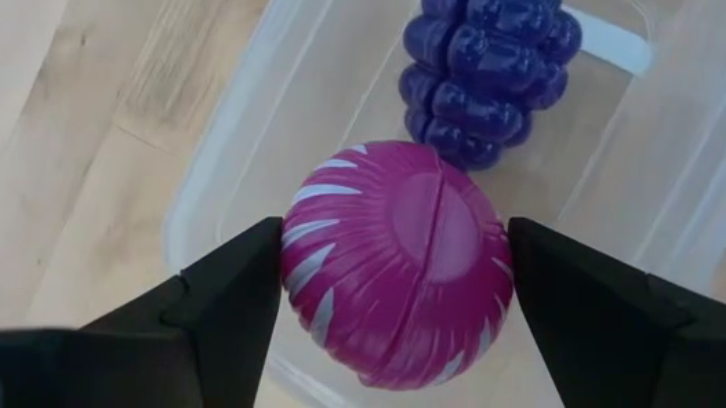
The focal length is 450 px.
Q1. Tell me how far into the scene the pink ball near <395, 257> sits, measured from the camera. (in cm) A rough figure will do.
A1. Roughly 9 cm.

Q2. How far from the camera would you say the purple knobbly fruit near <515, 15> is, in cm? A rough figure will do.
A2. Somewhere near 11 cm.

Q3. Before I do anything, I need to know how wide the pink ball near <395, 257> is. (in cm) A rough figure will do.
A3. Somewhere near 5 cm.

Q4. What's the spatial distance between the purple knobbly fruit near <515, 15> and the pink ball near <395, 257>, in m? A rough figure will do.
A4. It comes to 0.07 m.

